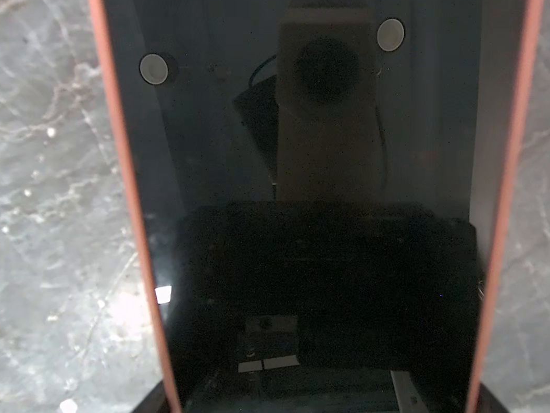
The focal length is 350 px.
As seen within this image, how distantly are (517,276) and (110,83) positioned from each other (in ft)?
0.329

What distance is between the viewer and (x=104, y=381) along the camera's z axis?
104 mm

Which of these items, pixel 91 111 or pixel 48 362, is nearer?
pixel 91 111

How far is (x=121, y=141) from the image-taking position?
0.081 meters

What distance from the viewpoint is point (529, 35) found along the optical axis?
6.2 centimetres

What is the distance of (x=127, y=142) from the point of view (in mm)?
80

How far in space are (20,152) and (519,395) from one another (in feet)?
0.446

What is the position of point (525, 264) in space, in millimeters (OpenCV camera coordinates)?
(60, 13, 77)

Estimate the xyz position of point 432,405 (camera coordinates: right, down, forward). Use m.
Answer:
(0.039, 0.046, 0.082)

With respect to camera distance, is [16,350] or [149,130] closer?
[149,130]

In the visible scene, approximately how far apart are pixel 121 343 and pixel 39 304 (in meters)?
0.022

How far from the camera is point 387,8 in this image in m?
0.064

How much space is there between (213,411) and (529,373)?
3.26 inches

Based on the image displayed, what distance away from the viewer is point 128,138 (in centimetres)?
8.0

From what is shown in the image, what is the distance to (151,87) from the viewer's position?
0.076 m

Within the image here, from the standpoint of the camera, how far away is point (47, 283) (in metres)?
0.096

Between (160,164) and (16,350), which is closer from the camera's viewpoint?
(160,164)

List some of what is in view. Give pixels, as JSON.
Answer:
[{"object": "phone", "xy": [314, 128]}]
